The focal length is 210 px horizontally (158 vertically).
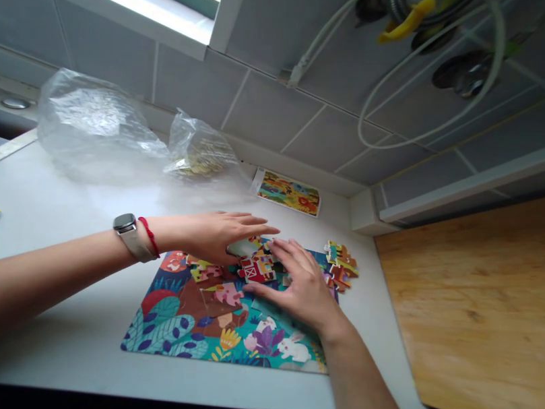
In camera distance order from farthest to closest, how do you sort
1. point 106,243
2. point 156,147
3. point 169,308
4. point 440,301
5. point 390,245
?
point 390,245
point 440,301
point 156,147
point 169,308
point 106,243

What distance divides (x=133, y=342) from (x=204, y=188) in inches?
12.57

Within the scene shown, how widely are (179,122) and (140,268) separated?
0.996ft

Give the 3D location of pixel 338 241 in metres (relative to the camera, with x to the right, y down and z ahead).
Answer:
(0.139, 0.108, 0.483)

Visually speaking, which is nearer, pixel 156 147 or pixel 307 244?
pixel 156 147

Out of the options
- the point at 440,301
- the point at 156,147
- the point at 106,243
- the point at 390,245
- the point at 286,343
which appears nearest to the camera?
the point at 106,243

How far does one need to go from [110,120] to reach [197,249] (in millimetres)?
293

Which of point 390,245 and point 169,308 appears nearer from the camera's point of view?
point 169,308

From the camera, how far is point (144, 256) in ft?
0.600

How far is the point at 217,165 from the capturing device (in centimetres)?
43.0

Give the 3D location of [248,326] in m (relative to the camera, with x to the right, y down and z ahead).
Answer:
(-0.034, 0.226, 0.282)

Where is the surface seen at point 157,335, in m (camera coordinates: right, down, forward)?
(-0.136, 0.208, 0.222)

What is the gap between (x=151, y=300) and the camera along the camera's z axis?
24.0cm

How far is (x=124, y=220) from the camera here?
18.5 centimetres

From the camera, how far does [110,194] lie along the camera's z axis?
0.302 meters

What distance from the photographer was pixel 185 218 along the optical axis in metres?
0.230

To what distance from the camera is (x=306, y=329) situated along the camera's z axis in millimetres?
325

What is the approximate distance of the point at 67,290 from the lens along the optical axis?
0.154 metres

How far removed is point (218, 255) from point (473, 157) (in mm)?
480

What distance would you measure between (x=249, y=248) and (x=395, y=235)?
0.358 metres

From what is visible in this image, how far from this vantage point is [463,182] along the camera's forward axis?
1.394ft

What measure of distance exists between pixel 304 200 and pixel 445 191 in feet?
0.805
